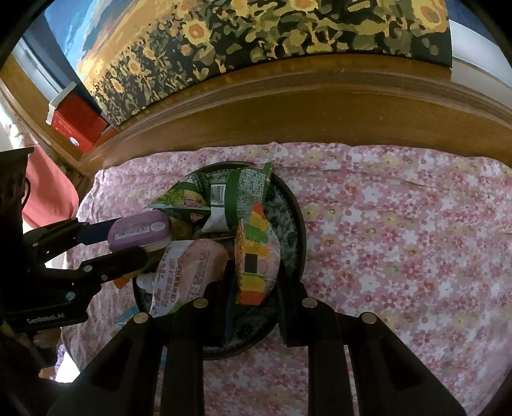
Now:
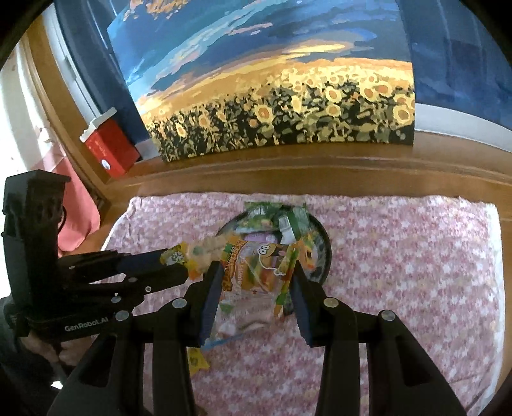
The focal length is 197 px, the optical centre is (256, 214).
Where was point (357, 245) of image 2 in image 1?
[359, 237]
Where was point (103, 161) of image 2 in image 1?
[71, 138]
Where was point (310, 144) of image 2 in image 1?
[273, 62]
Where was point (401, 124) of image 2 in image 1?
[429, 29]
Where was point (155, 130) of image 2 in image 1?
[97, 93]
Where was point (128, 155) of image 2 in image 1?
[96, 126]
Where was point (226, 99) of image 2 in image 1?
[149, 30]
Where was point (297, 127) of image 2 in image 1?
[247, 39]
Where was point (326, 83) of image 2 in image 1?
out of view
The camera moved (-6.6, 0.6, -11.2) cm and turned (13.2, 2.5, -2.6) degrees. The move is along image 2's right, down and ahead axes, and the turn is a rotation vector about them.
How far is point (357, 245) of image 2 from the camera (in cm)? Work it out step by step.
Same point in image 1: (359, 237)
Lens distortion: too large to triangulate
Depth ≈ 22.7 cm
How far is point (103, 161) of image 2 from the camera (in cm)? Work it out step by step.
Same point in image 1: (71, 138)
Lens distortion: too large to triangulate
Depth ≈ 50.8 cm
